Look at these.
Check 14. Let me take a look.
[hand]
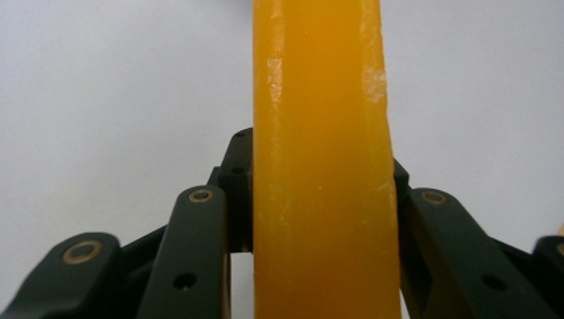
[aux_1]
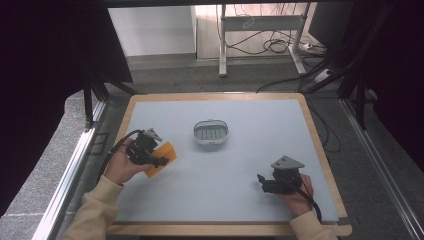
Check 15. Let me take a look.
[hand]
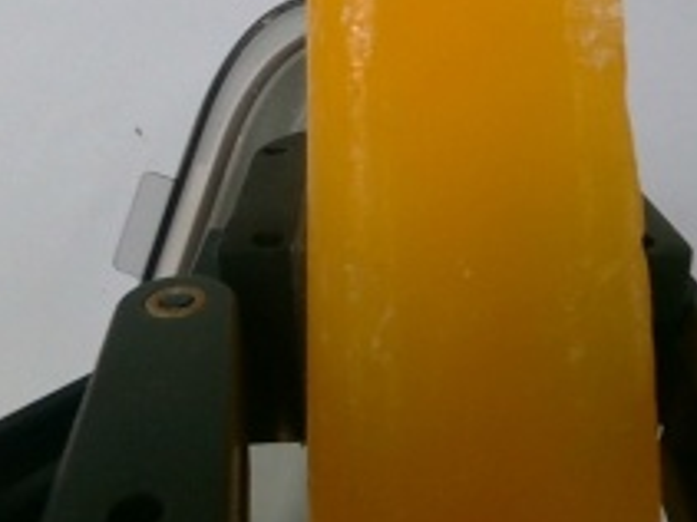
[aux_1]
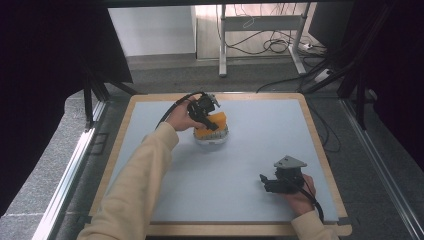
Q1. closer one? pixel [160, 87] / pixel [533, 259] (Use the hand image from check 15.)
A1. The nearer one is pixel [533, 259].

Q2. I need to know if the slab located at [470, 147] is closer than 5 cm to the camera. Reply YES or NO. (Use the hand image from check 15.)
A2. NO

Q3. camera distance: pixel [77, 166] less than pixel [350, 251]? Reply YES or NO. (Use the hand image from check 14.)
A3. NO

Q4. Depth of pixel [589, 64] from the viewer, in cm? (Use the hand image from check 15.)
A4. Its depth is about 7.3 cm.

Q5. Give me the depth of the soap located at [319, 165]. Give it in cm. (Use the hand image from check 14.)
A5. The soap located at [319, 165] sits about 7.2 cm away.

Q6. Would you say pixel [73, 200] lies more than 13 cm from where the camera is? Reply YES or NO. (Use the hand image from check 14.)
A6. YES

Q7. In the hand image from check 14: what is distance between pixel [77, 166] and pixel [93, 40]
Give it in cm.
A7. They're about 9.1 cm apart.

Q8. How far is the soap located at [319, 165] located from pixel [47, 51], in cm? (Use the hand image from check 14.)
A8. roughly 23.0 cm

